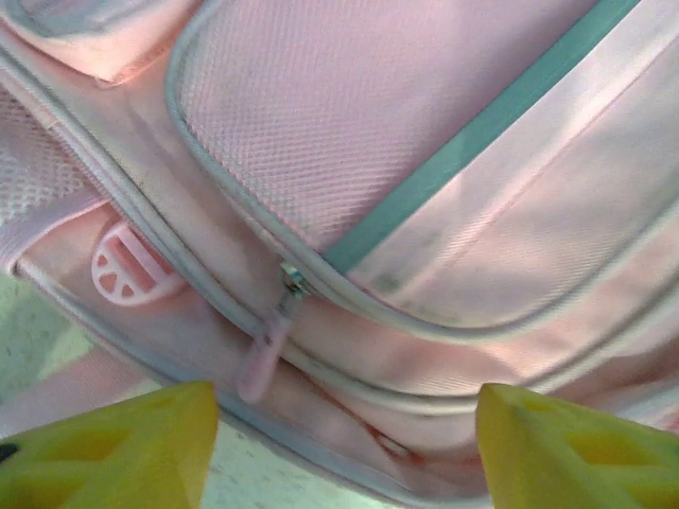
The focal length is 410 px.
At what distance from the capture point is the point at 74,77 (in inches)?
5.78

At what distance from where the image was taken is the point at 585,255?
13.2 cm

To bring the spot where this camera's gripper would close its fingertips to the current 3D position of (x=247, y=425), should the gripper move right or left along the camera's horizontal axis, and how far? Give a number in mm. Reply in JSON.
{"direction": "left", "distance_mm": 31}

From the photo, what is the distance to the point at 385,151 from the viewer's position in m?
0.130

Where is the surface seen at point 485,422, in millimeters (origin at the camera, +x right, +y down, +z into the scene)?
(32, 37, 89)

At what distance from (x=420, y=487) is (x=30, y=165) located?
0.179 m

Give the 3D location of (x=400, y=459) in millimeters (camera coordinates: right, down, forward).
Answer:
(21, 72, 144)

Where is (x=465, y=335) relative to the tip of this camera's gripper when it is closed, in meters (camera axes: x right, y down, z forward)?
(0.037, -0.009, 0.032)

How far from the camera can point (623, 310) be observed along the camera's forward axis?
0.142m

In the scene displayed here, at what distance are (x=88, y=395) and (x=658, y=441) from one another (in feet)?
0.618

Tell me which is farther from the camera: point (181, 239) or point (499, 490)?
point (181, 239)

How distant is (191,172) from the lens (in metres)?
0.138

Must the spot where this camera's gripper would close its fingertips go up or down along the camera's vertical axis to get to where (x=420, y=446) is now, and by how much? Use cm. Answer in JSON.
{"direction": "down", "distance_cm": 3.4}

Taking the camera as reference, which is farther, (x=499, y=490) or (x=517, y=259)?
(x=517, y=259)

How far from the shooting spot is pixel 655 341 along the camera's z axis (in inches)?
5.75

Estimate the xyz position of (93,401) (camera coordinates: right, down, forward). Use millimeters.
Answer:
(-101, 61, 168)

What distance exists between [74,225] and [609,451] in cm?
16.7

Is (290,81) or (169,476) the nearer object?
(169,476)

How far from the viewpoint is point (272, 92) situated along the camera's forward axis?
0.445 ft

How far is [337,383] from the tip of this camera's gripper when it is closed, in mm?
47

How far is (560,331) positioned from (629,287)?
0.029 metres

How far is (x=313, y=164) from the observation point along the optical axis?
0.129 m

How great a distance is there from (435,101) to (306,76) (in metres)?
0.044

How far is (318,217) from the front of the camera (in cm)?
12.4

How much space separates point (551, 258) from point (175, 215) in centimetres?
12.3
